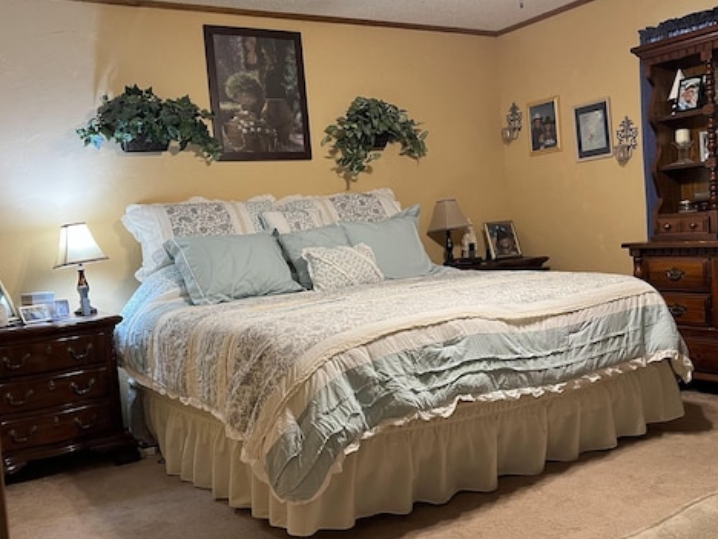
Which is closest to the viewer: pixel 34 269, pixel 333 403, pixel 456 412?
pixel 333 403

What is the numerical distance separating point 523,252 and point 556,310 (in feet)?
8.52

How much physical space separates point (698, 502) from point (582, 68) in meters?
3.17

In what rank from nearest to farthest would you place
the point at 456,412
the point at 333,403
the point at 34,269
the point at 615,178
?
the point at 333,403
the point at 456,412
the point at 34,269
the point at 615,178

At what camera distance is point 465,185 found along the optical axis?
5184mm

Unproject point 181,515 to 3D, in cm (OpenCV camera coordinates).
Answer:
(-67, 92, 265)

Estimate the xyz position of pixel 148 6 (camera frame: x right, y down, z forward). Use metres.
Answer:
(-1.18, -1.47, 3.94)

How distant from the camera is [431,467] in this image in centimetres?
251

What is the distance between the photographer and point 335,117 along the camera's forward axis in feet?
15.1

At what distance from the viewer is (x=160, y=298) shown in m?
3.41

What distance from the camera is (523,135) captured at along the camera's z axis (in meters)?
5.18

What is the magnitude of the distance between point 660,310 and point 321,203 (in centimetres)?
193

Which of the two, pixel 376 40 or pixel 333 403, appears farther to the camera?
pixel 376 40

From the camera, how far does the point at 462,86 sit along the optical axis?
516 cm

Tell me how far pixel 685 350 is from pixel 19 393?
2.95 meters

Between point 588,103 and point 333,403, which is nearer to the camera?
point 333,403

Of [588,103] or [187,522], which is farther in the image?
[588,103]

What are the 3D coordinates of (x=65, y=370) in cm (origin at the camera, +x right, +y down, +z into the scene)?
(-136, 47, 327)

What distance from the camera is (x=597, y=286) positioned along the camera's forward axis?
9.92 ft

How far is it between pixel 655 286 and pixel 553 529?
82.9 inches

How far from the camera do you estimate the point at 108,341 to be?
3380mm

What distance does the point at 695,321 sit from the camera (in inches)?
148

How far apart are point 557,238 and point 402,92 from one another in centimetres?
150
